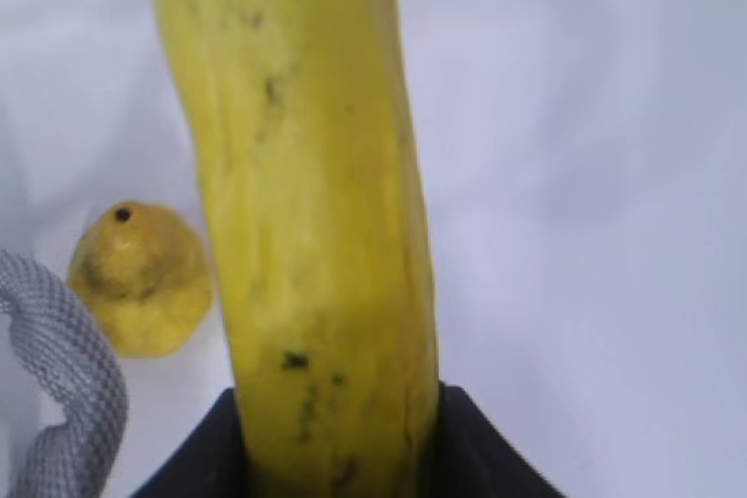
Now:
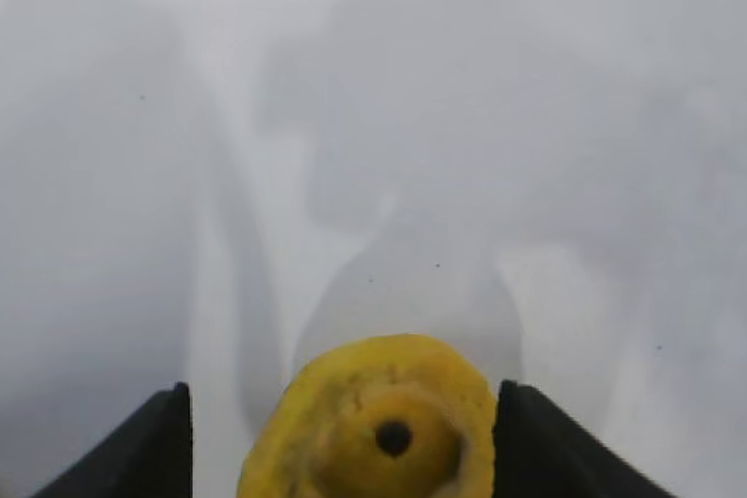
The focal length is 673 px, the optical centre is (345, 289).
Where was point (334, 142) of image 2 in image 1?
[78, 115]
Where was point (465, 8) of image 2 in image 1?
[137, 25]
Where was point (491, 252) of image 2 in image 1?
[186, 158]
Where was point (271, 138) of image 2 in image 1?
[37, 120]
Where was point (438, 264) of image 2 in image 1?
[158, 171]
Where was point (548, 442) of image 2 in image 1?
on the gripper
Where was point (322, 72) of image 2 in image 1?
[59, 75]
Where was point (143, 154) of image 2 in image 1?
out of view
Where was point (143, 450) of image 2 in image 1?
on the gripper
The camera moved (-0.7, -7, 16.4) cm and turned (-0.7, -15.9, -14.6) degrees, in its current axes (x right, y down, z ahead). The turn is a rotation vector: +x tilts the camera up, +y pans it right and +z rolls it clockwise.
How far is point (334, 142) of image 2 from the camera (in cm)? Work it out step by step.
In image 1: (78, 115)
Lens distortion: small
Without the rotation = (78, 115) rotated by (0.7, 15.9, 14.6) degrees = (324, 81)
Parallax in y = 81 - 142 = -61 px
Pixels from centre = 81 - 289 = -208 px
Depth = (focal length · move down - pixels from centre · move ahead) / parallax = (673 · (-7) - (-208) · 16.4) / (-61) = (-4711 - (-3411.2)) / (-61) = -1299.8 / (-61) = 21.3 cm
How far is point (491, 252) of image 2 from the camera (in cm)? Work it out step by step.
In image 1: (186, 158)
Lens distortion: small
Without the rotation = (186, 158) rotated by (0.7, 15.9, 14.6) degrees = (412, 140)
Parallax in y = 140 - 252 = -112 px
Pixels from centre = 140 - 289 = -149 px
Depth = (focal length · move down - pixels from centre · move ahead) / parallax = (673 · (-7) - (-149) · 16.4) / (-112) = (-4711 - (-2443.6)) / (-112) = -2267.4 / (-112) = 20.2 cm
